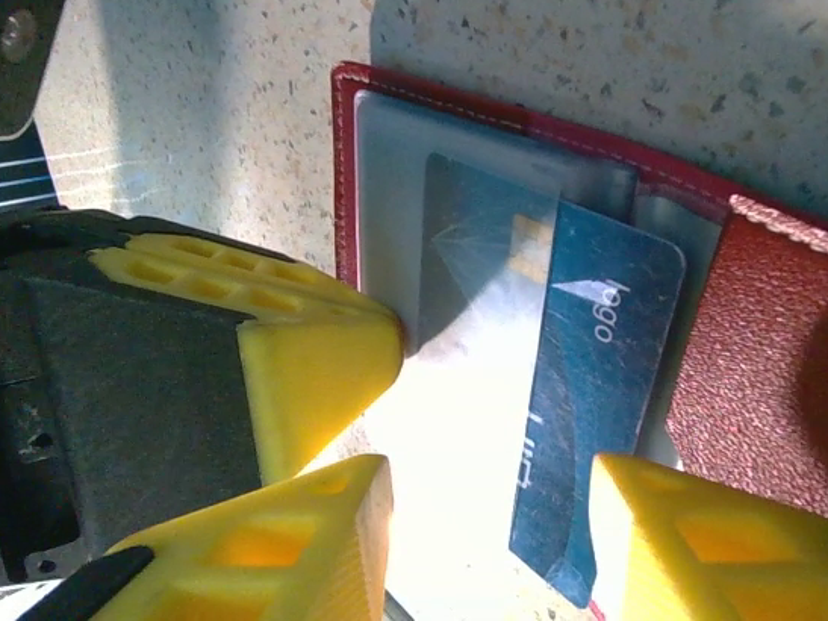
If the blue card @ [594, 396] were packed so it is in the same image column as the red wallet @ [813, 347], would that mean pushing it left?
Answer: no
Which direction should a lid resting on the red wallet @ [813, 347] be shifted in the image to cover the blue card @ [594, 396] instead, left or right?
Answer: left
